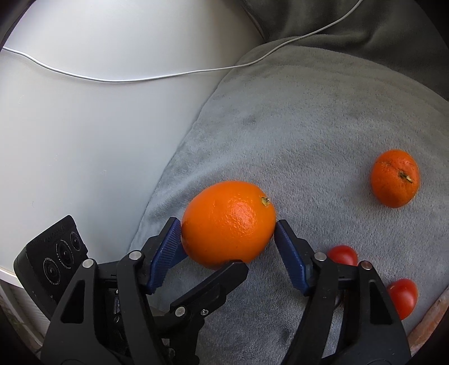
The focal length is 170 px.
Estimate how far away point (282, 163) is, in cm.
14.1
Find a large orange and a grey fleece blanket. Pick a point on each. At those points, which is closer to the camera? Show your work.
Large orange: pixel (229, 221), depth ≈ 9.8 cm
Grey fleece blanket: pixel (301, 124), depth ≈ 14.1 cm
Depths: 9.8 < 14.1
Closer: large orange
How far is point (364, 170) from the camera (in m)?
0.100
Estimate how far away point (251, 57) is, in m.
0.206
